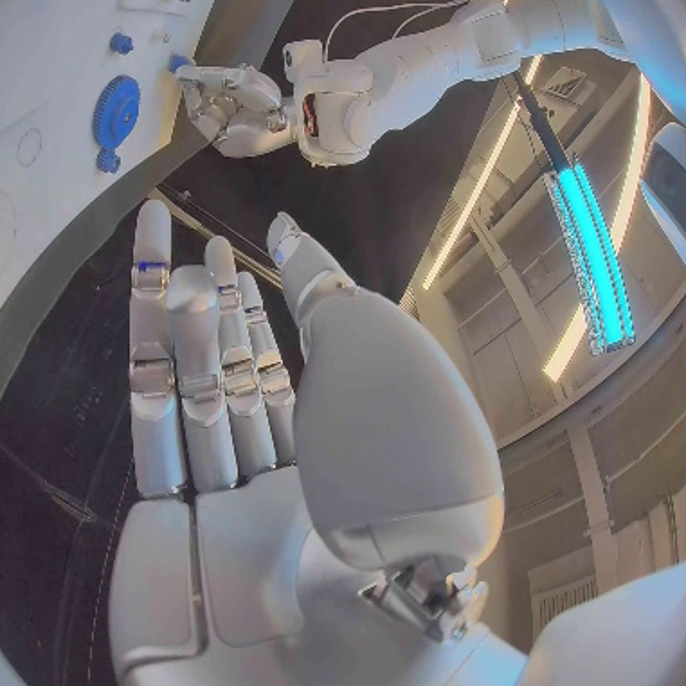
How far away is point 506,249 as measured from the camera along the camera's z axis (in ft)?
8.214

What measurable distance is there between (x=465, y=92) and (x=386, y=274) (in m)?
1.042

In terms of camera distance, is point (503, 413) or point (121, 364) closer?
point (121, 364)

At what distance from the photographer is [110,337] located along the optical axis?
1.764 feet

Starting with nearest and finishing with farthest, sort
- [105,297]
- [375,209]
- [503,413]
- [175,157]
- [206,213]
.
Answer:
[175,157] < [105,297] < [206,213] < [375,209] < [503,413]

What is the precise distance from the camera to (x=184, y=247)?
27.02 inches

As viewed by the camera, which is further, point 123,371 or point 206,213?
point 206,213

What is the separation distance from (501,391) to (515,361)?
309mm

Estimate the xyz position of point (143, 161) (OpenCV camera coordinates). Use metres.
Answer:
(-0.270, -0.196, 0.221)

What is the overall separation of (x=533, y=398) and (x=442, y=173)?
207.0cm

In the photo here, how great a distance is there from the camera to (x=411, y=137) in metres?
1.070

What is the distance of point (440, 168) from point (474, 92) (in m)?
0.498

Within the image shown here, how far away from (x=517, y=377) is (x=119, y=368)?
306.9 cm

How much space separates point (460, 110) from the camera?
107.5 cm

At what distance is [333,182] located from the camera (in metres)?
1.061

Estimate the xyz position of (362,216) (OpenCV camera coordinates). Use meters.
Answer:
(0.109, -0.521, 1.192)

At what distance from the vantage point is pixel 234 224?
0.983 m

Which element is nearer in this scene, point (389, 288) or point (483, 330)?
point (389, 288)

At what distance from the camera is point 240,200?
3.088ft

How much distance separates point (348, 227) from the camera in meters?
1.195

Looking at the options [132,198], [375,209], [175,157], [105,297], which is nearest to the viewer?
[132,198]

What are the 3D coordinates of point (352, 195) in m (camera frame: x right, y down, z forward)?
(0.052, -0.587, 1.121)

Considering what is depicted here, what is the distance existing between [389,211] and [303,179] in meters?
0.490
